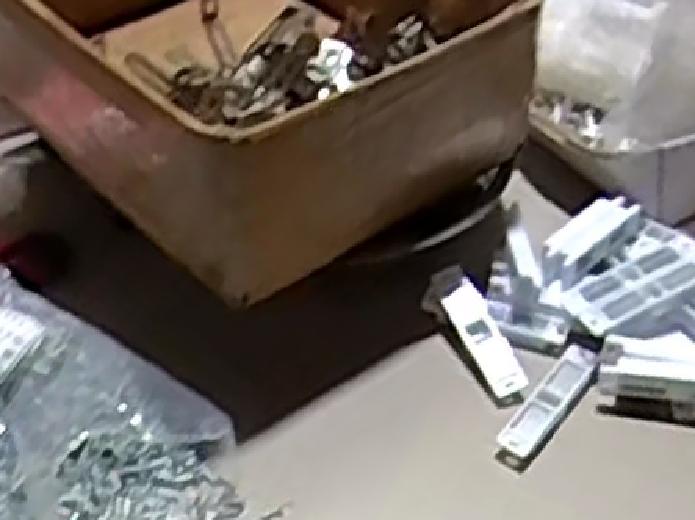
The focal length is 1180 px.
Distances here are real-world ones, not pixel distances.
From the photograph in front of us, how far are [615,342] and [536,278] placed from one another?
6.8 cm

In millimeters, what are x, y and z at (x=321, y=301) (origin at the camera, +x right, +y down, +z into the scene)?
(-17, 28, 793)

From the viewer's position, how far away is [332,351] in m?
0.805

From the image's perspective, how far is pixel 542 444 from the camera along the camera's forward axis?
2.300ft

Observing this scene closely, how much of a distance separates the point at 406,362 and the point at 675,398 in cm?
16.3

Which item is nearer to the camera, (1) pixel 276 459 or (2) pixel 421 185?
(1) pixel 276 459

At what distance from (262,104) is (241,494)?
239 mm

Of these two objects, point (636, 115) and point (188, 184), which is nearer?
point (188, 184)

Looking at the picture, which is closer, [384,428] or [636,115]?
[384,428]

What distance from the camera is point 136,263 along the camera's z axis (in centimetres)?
82.3

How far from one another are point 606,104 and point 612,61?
0.032 meters

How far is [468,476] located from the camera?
69.1cm

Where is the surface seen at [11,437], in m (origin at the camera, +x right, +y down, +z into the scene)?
(-0.180, 0.095, 0.635)

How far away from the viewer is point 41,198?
0.849 m

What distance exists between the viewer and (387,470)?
2.246 feet

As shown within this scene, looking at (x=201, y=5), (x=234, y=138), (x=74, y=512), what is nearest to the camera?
(x=234, y=138)

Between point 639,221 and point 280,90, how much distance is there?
10.40 inches

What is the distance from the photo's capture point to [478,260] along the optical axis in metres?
0.767

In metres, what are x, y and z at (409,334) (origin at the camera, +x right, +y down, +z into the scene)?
(0.041, 0.049, 0.782)

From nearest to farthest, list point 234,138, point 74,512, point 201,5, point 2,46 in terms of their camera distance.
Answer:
point 234,138 < point 74,512 < point 2,46 < point 201,5

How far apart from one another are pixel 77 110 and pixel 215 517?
0.246m

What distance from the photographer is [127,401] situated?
67.3cm

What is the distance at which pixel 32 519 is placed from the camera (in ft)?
2.037
